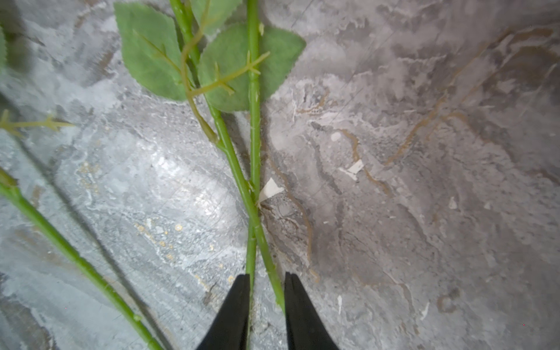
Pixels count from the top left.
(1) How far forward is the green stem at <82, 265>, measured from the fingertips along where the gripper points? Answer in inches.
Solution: That'd be 0.9 inches.
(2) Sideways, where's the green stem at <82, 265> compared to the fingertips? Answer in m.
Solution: Probably 0.117 metres to the left.
